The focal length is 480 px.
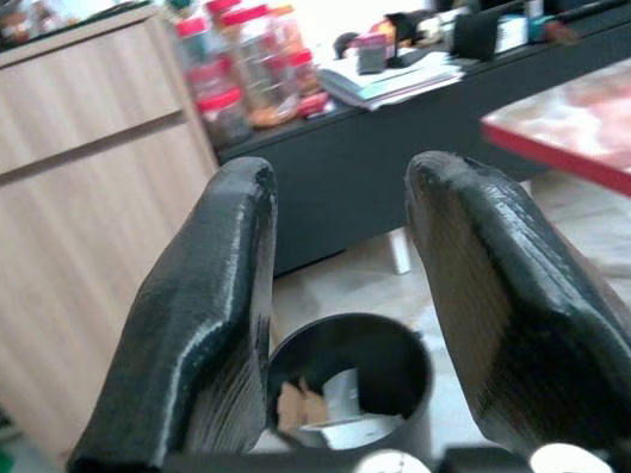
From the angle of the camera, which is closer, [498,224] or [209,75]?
[498,224]

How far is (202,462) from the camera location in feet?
0.183

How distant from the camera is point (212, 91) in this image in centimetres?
98.9

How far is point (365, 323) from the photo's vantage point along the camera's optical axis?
2.909ft

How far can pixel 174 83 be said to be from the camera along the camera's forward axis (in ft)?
2.487

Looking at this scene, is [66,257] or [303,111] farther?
[303,111]

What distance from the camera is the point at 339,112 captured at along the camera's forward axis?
1.017m

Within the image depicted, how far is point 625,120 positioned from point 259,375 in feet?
1.299

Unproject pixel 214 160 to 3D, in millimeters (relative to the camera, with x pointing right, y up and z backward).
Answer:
(-181, 136, -845)

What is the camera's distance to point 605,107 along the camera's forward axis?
1.300 ft

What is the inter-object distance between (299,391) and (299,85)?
67.0 cm

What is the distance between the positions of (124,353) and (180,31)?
0.992 metres

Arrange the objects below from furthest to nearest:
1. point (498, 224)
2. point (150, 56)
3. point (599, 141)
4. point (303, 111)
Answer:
1. point (303, 111)
2. point (150, 56)
3. point (599, 141)
4. point (498, 224)

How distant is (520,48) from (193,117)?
761 mm

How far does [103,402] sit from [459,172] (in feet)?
0.202

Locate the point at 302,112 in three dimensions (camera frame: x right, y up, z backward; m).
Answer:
(-0.031, 0.273, -1.052)

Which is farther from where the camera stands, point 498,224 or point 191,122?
point 191,122

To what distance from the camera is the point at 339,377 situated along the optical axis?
0.946 m

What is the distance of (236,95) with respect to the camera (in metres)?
0.989

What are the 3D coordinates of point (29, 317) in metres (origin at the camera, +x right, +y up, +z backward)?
(-0.524, -0.148, -0.869)

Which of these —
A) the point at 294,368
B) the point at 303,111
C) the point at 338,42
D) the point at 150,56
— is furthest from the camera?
the point at 338,42

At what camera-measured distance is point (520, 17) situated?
1.086 metres

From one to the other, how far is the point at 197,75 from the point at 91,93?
28.5 centimetres
